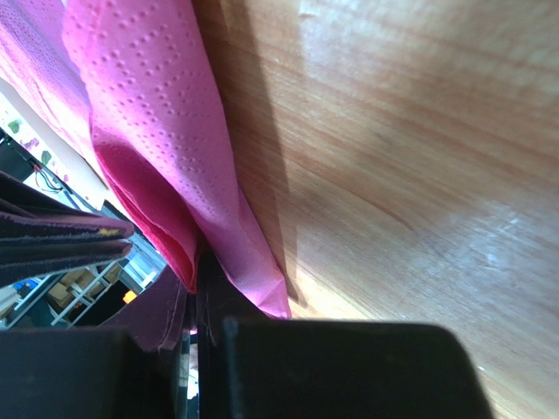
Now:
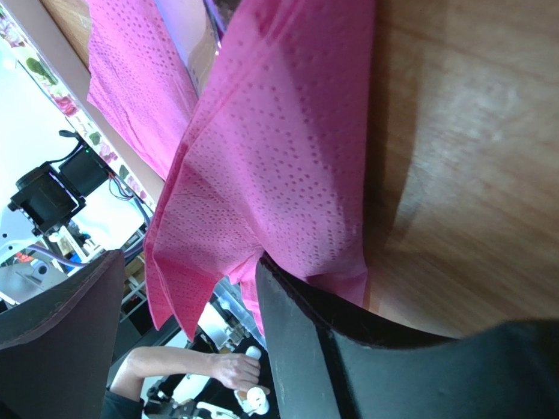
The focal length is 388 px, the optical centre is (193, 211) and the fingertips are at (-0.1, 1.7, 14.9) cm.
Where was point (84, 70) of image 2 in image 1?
out of view
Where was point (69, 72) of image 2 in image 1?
out of view
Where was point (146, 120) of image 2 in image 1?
[53, 86]
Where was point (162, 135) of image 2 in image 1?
[69, 101]
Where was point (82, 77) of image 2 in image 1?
out of view
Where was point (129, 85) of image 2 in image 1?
[30, 48]
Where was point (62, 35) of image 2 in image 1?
out of view
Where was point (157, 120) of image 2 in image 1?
[61, 84]
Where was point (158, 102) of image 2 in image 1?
[58, 61]
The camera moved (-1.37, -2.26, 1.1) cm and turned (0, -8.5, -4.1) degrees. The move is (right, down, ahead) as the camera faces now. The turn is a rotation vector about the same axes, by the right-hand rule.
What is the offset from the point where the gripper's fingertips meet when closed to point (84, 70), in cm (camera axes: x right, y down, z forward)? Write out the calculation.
Match in image 1: out of view, so can't triangulate
Depth by eye ≈ 21.8 cm
Right of the camera = (x - centre x) · depth / focal length = (84 - 193) · 21.8 / 388 = -6.1 cm
Down from the camera = (y - centre y) · depth / focal length = (70 - 211) · 21.8 / 388 = -7.9 cm
From the fingertips = (right, down, depth) - fingertips = (-6.1, -7.9, 21.8) - (-0.1, 1.7, 14.9) = (-6.0, -9.6, 6.9) cm
Would closing now pinch that exact spot? no
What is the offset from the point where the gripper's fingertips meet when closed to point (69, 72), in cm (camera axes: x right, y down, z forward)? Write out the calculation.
Match in image 1: out of view, so can't triangulate
Depth by eye ≈ 21.1 cm
Right of the camera = (x - centre x) · depth / focal length = (69 - 193) · 21.1 / 388 = -6.7 cm
Down from the camera = (y - centre y) · depth / focal length = (72 - 211) · 21.1 / 388 = -7.6 cm
From the fingertips = (right, down, depth) - fingertips = (-6.7, -7.6, 21.1) - (-0.1, 1.7, 14.9) = (-6.6, -9.3, 6.2) cm
Would closing now pinch that exact spot? no
